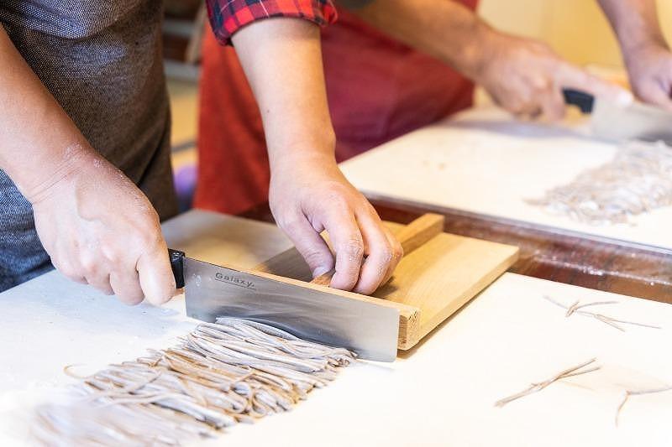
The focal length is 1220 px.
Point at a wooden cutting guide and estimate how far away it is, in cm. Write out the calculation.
Position in the image: (422, 275)
Opposite edges: (253, 270), (515, 260)
Apparent size = √((515 − 253)² + (270 − 260)²) = 262 px
Real size ≈ 28.3 cm
Distance from the camera = focal length × real size ÷ apparent size = 1220 × 28.3 ÷ 262 = 131.8 cm
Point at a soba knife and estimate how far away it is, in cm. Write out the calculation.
Position in the image: (288, 307)
Opposite edges: (174, 273), (397, 337)
Apparent size = √((397 − 174)² + (337 − 273)²) = 232 px
Real size ≈ 22.5 cm
Distance from the camera = focal length × real size ÷ apparent size = 1220 × 22.5 ÷ 232 = 118.3 cm
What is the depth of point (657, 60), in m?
1.863
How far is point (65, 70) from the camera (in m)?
1.315
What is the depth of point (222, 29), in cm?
141.1
